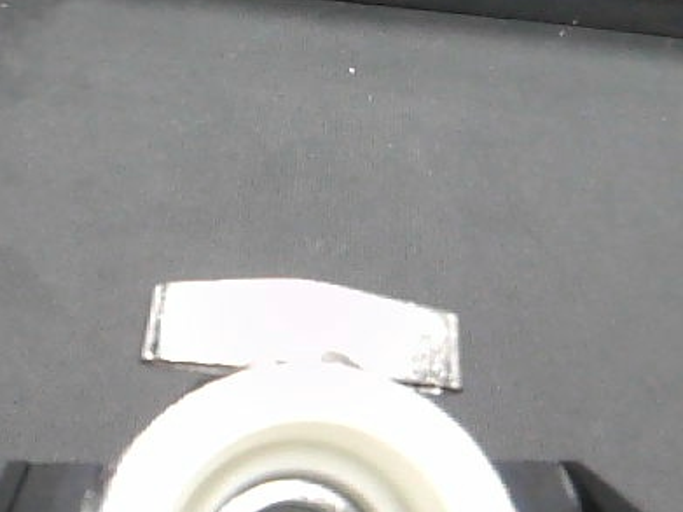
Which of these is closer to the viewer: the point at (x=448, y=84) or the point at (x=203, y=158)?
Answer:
The point at (x=203, y=158) is closer to the camera.
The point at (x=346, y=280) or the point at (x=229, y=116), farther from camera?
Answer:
The point at (x=229, y=116) is further.
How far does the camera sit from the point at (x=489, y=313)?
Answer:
59.4cm, roughly.
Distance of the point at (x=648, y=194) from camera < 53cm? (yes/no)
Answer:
No.
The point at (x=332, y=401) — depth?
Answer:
About 9.9cm from the camera.
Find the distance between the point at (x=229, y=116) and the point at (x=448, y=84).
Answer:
It's about 20.7cm.
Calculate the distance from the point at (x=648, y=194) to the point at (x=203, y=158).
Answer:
I'd say 35.9cm.
